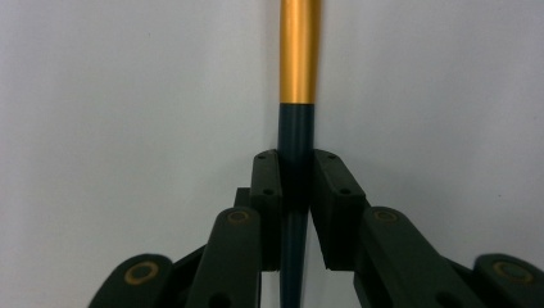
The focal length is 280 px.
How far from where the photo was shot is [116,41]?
111mm

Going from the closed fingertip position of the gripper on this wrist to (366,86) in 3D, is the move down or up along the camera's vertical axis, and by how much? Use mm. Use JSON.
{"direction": "up", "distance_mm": 32}

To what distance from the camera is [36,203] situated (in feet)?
0.418

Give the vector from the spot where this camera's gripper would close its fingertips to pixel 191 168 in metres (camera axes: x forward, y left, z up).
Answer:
(0.006, 0.044, 0.000)

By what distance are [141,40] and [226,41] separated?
0.034m

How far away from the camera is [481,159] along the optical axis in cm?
10.8

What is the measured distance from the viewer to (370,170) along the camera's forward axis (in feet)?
0.369

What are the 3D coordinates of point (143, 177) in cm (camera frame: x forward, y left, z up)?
(12.1, 5.6, -1.1)

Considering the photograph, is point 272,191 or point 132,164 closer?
point 272,191

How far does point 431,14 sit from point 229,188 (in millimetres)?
102

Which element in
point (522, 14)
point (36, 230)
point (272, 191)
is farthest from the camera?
point (36, 230)

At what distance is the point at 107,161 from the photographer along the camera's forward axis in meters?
0.120

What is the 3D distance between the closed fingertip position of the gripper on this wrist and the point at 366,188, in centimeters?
3.0

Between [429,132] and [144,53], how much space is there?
0.384 ft

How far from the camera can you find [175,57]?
0.361 feet

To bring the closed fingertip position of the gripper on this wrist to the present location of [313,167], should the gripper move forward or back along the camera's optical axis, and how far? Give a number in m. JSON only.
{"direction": "back", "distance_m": 0.019}

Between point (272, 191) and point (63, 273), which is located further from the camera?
point (63, 273)

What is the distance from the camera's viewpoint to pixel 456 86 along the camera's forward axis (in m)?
0.104

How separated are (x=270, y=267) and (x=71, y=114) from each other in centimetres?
10.7

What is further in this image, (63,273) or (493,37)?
(63,273)

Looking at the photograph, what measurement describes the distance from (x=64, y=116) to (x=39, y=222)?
5.4cm

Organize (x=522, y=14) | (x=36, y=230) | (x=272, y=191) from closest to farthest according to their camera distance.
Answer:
(x=272, y=191) < (x=522, y=14) < (x=36, y=230)

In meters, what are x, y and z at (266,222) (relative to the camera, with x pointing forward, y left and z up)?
(0.072, 0.001, -0.018)

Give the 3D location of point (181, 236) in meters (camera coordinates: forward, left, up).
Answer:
(0.125, 0.040, -0.037)

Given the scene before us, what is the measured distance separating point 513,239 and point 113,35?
0.182m

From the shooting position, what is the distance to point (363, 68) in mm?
105

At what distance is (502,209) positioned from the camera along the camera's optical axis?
11.1 cm
